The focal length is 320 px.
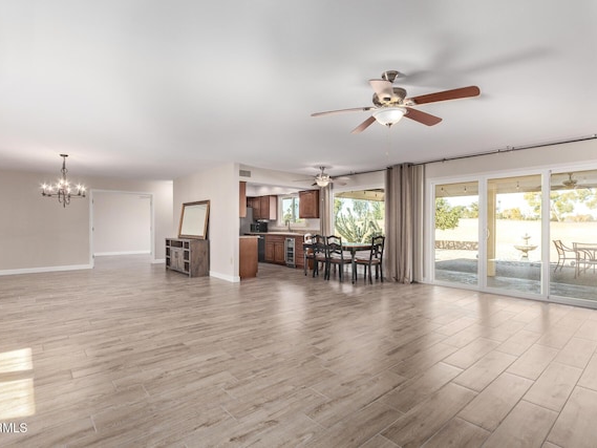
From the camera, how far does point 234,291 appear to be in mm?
5619

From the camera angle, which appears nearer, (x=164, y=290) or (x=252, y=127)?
(x=252, y=127)

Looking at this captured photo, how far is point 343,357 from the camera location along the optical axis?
9.45 feet

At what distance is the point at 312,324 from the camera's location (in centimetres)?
379

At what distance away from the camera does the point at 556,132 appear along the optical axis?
14.7 feet

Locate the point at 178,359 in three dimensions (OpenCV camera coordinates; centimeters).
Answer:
(-105, 118, 278)

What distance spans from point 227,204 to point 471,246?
15.7ft

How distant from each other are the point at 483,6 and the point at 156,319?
423cm

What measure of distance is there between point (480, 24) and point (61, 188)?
299 inches

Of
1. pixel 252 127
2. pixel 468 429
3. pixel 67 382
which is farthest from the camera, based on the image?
pixel 252 127

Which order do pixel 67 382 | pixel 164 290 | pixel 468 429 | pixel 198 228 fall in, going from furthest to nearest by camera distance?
pixel 198 228 > pixel 164 290 > pixel 67 382 > pixel 468 429

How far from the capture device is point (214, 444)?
1712 millimetres

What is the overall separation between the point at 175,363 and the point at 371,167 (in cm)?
571

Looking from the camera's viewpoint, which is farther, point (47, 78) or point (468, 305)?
point (468, 305)

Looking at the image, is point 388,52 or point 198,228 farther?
point 198,228

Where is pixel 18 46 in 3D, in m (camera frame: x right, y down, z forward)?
(-1.96, -1.24, 2.19)

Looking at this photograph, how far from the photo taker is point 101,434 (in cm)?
176

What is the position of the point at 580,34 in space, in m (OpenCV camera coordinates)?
(1.86, -1.25, 2.19)

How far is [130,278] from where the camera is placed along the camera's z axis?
6827 millimetres

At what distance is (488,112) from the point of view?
365 centimetres

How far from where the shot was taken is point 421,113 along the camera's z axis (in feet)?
9.77

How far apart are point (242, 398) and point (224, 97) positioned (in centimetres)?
261

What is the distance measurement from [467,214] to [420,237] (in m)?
0.95
